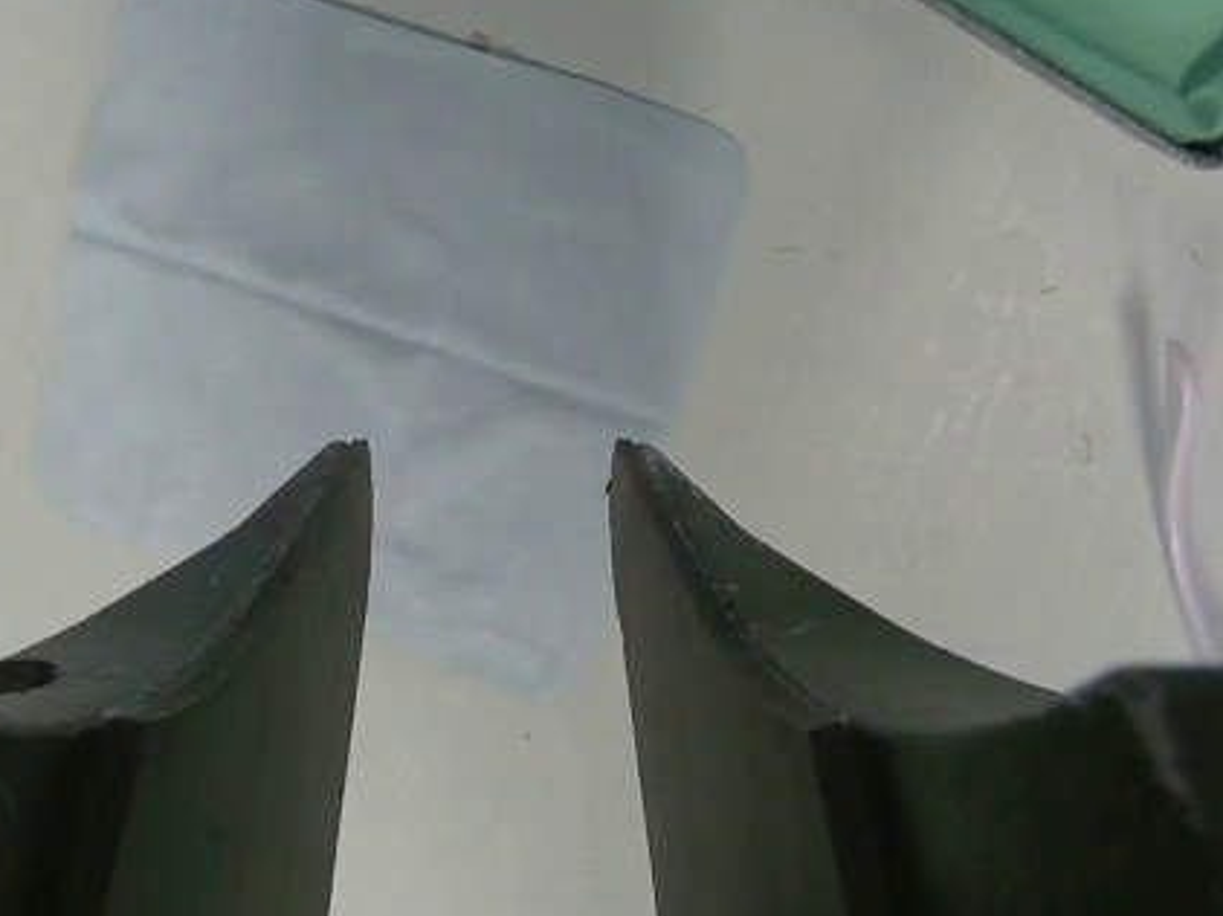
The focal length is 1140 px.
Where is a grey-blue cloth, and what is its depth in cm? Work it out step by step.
Pixel: (398, 236)
Opposite edges: (74, 237), (669, 420)
Size in pixels = sqrt((669 - 74)^2 + (420 - 237)^2) = 623 px
Actual size: about 13.9 cm
Depth = focal length * actual size / size in pixels = 1140 * 13.9 / 623 = 25.4 cm
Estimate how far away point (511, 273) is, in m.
0.238
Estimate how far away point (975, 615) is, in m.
0.237
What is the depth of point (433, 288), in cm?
24.3
